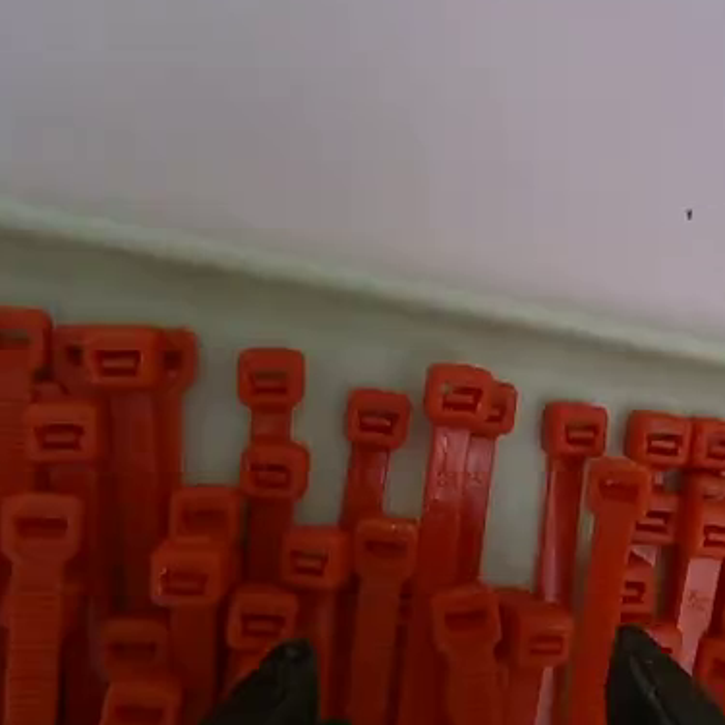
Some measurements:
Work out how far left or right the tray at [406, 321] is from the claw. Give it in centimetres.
0.9 left
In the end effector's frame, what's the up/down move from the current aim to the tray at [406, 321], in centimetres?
3.3 up
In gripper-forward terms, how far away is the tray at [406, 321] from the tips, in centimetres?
3.6
